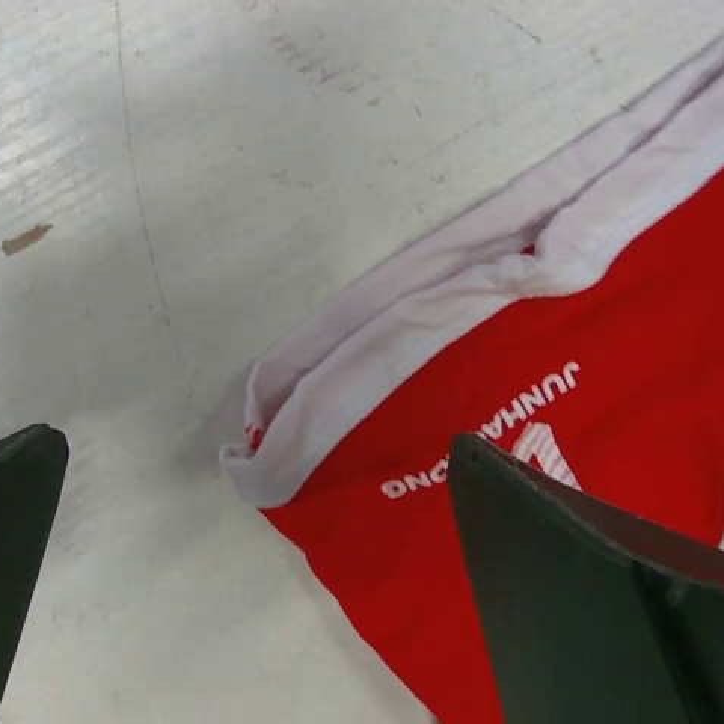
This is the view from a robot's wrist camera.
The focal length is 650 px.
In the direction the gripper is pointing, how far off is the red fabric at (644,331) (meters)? Roughly 0.04 m
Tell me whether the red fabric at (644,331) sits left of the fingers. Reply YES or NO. NO
